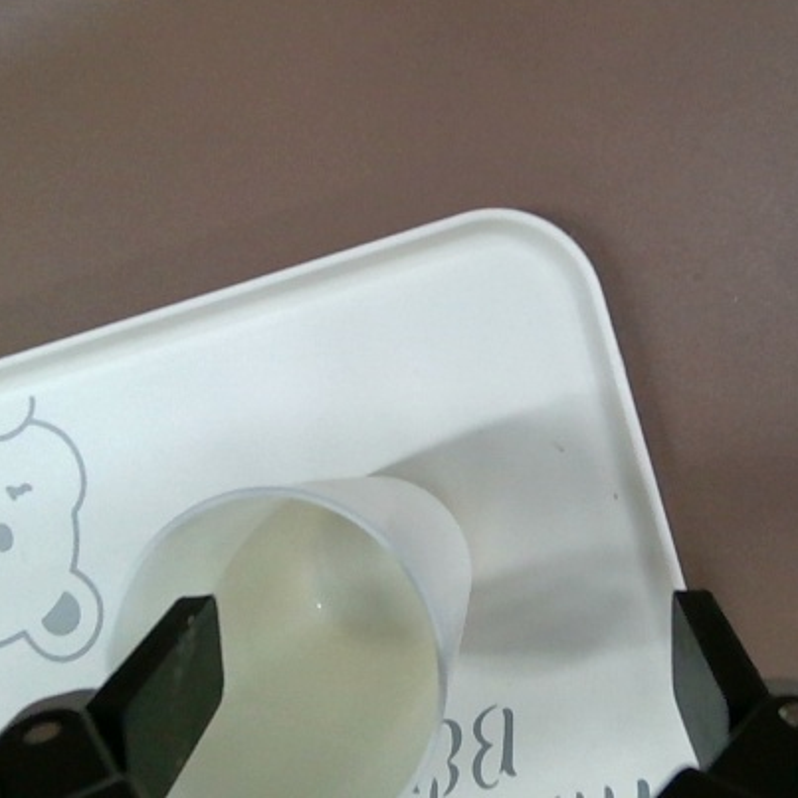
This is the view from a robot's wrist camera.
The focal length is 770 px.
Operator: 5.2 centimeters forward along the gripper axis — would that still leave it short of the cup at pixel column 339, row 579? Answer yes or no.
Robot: Yes
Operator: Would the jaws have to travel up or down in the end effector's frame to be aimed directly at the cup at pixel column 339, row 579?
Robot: Down.
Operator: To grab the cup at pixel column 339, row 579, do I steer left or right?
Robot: Left.
